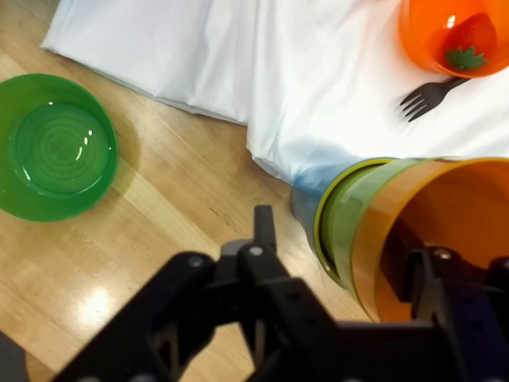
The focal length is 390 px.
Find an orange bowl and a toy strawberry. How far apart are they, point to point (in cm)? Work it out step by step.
Orange bowl: pixel (428, 16), depth ≈ 36.7 cm
Toy strawberry: pixel (470, 46), depth ≈ 34.1 cm
Difference in the image plane ≈ 4.6 cm
Depth difference = 36.7 − 34.1 = 2.6 cm
Distance = √(difference in the image plane² + depth difference²) = √(4.6² + 2.6²) = 5.3 cm
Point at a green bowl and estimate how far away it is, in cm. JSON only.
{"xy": [41, 142], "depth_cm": 35.9}
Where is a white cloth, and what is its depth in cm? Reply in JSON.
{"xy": [293, 67], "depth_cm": 37.0}
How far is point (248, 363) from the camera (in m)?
0.403
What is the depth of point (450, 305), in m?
0.092
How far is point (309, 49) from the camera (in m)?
0.369
